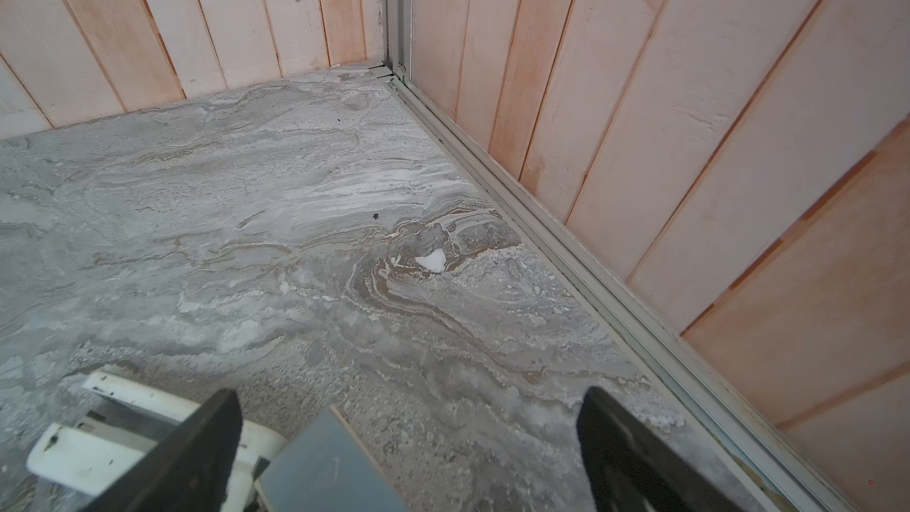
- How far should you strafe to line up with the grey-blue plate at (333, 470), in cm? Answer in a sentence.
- Lining my fingers up with the grey-blue plate at (333, 470) takes a sideways move of 3.0 centimeters to the left.
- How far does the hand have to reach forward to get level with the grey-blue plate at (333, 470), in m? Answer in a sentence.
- Looking down the gripper's axis, the fingertips are behind the grey-blue plate at (333, 470) by 0.014 meters.
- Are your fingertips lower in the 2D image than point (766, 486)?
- No.
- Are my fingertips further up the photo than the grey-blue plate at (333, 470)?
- Yes.
